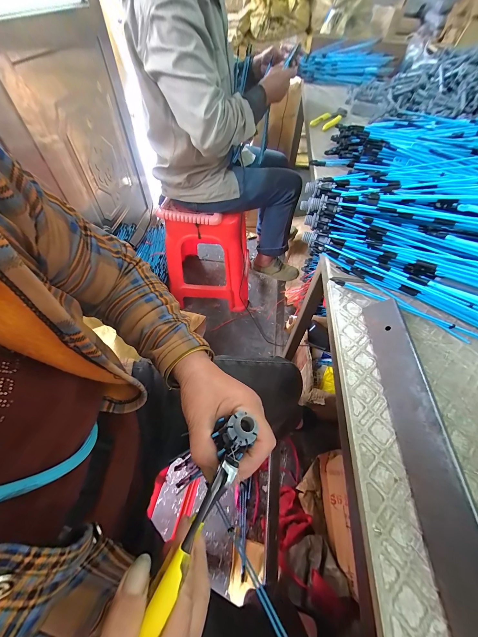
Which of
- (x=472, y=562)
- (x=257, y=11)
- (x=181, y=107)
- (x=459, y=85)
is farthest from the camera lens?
(x=257, y=11)

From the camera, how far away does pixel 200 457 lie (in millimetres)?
210

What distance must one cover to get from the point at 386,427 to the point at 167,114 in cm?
82.0

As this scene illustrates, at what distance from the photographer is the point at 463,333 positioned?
28.8 centimetres

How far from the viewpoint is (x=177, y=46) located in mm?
502

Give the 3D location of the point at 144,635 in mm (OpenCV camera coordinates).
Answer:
(-56, 189, 147)

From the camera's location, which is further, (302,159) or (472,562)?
(302,159)

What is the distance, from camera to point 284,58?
704 mm

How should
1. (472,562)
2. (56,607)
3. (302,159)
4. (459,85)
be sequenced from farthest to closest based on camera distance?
1. (302,159)
2. (459,85)
3. (56,607)
4. (472,562)

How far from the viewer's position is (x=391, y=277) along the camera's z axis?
0.304m

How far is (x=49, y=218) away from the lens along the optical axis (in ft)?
0.663

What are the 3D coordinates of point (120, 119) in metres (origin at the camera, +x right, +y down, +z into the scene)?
(-0.552, -0.926, 1.150)

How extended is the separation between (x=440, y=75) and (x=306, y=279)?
70.8 centimetres

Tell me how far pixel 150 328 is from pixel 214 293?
89.2cm

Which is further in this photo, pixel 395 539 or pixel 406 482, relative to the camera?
pixel 406 482

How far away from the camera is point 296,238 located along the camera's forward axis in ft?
4.393

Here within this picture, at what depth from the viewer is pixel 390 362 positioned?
0.257 m

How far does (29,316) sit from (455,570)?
320 millimetres

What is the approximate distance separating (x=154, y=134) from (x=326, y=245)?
676 mm

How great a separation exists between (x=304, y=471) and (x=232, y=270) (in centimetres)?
82.5

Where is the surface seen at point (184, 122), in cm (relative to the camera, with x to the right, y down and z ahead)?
(-13.4, -48.3, 60.7)

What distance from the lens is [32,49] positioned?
3.295 feet
